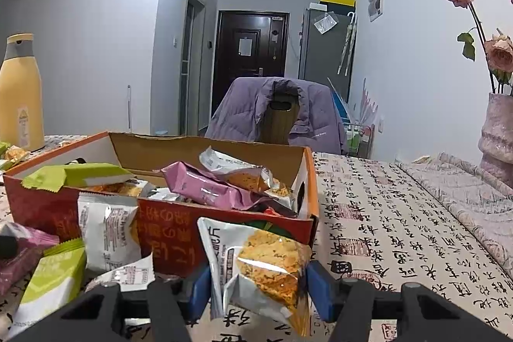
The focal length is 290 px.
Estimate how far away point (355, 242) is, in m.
0.304
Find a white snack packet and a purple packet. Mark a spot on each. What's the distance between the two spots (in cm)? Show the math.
White snack packet: pixel (104, 216), depth ≈ 18.6 cm
Purple packet: pixel (199, 185), depth ≈ 22.9 cm
Difference in the image plane ≈ 6.7 cm
Depth difference = 22.9 − 18.6 = 4.3 cm
Distance = √(difference in the image plane² + depth difference²) = √(6.7² + 4.3²) = 8.0 cm
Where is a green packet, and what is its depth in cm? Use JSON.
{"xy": [51, 178], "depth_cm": 20.8}
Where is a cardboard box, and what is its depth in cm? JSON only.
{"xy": [167, 225], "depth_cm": 20.5}
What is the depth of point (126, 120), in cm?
266.0
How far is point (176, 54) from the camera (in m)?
2.999
